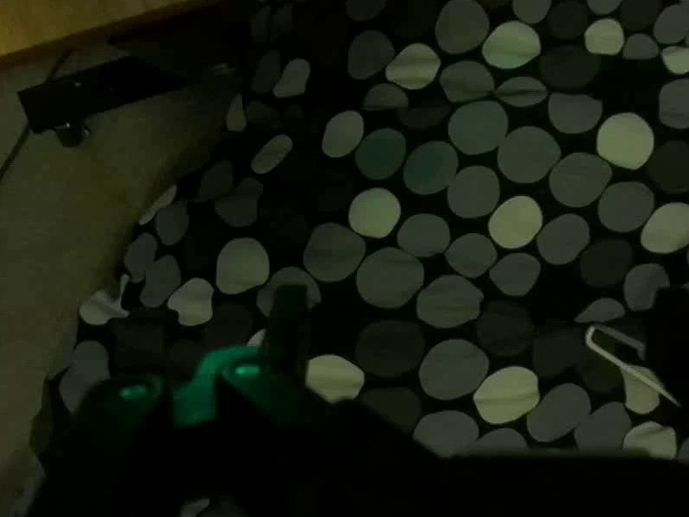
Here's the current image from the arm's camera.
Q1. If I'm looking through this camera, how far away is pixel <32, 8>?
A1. Approx. 36.9 cm

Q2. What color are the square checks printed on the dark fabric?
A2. They aren't square checks; they're rounded spots in greys and pale yellow-green.

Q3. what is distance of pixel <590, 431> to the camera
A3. Approx. 53.4 cm

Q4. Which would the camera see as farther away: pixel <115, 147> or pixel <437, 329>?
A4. Pixel <115, 147>

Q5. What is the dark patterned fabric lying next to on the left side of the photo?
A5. The fabric lies next to a plain beige-grey surface that looks like a floor.

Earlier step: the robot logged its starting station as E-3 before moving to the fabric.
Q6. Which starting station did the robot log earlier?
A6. E-3

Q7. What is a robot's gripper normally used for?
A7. Grasping and holding objects

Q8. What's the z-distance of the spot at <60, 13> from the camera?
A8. Approx. 37.2 cm

